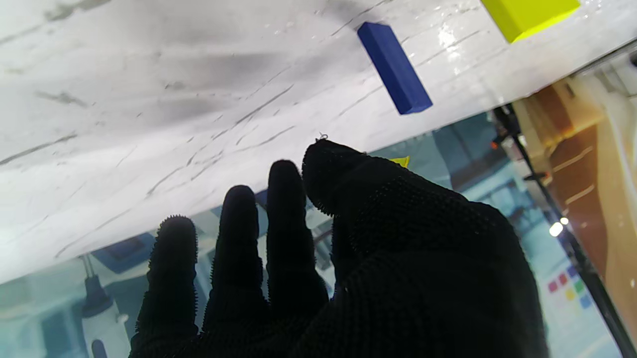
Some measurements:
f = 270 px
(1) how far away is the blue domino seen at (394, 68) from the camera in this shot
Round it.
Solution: 0.11 m
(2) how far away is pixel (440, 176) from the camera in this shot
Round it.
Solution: 0.78 m
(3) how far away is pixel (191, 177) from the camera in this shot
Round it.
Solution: 0.20 m
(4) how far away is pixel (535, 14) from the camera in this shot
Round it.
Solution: 0.08 m
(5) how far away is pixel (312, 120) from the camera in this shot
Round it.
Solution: 0.19 m
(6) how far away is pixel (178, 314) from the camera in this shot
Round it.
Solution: 0.10 m
